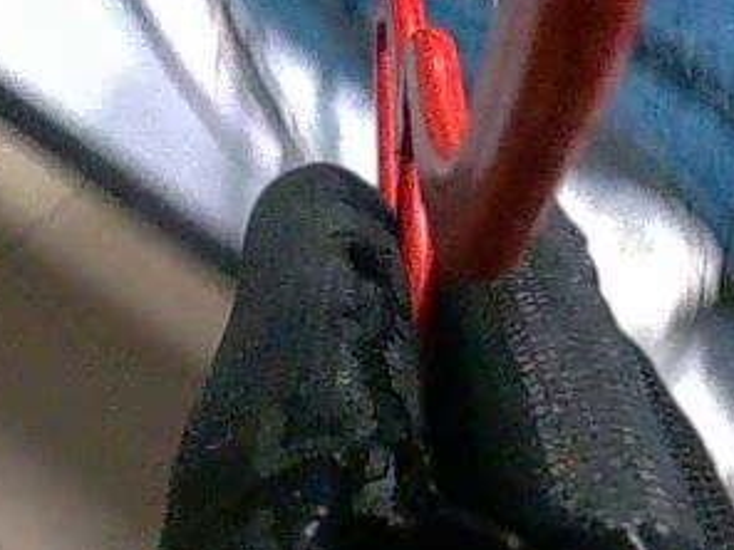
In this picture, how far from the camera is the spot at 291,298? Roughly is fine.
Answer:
That's 7 cm.
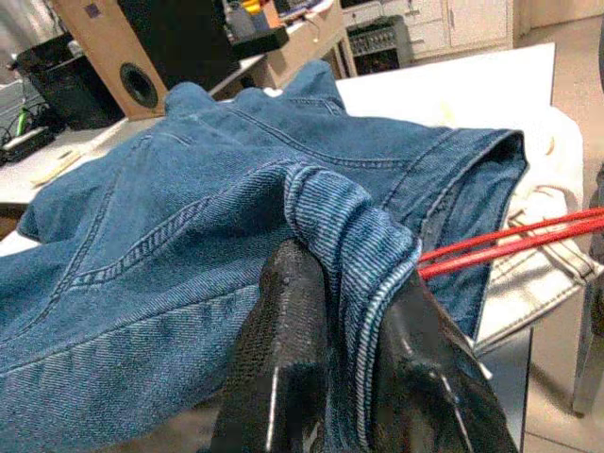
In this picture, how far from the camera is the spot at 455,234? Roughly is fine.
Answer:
That's 23 cm.
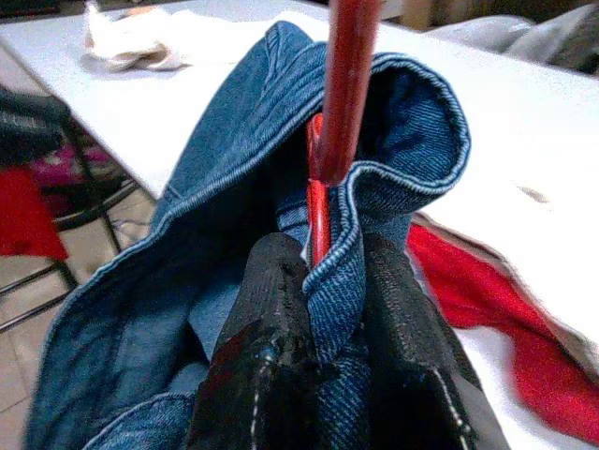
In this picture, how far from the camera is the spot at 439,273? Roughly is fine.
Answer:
That's 26 cm.
